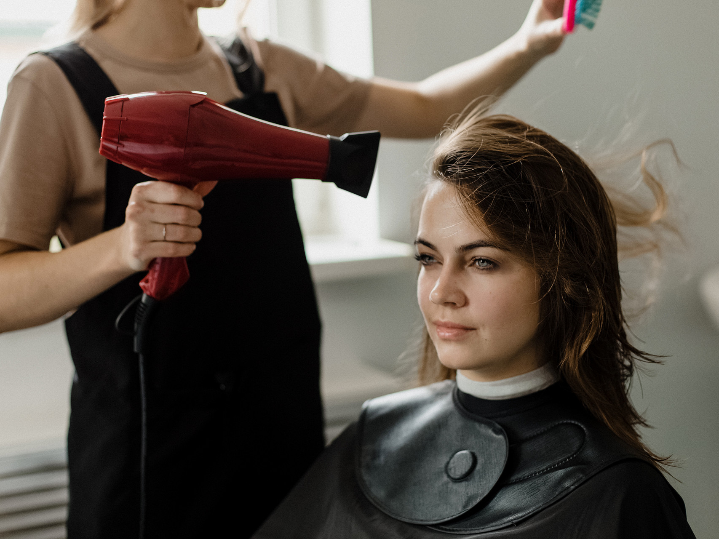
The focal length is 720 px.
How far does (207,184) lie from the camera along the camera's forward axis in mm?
831

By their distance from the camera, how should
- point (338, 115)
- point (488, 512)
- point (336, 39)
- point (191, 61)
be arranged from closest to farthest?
point (488, 512)
point (191, 61)
point (338, 115)
point (336, 39)

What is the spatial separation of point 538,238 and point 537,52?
0.37m

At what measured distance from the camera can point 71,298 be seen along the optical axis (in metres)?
0.87

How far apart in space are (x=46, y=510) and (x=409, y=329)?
2.82 ft

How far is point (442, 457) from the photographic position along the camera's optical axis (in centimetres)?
97

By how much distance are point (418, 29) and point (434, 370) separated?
2.60 ft

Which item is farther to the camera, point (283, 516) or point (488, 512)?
point (283, 516)

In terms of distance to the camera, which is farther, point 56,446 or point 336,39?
point 336,39

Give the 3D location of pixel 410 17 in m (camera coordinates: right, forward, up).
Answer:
(0.11, 1.57, 0.55)

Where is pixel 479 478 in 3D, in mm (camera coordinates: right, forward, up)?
(146, 882, -255)

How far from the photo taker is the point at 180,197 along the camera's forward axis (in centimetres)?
78

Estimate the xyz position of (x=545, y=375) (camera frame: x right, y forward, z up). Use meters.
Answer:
(0.24, 0.93, -0.14)

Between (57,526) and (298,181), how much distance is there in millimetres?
984

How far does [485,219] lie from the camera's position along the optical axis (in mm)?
874

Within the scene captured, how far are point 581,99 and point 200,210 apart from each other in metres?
0.66

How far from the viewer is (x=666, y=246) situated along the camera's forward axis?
1162 mm

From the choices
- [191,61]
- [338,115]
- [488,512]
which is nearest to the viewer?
[488,512]

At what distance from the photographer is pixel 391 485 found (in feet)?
3.21

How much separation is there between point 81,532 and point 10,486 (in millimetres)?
383

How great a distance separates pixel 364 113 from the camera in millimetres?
1241

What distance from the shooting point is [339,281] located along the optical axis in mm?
1676

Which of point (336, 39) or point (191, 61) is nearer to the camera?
point (191, 61)
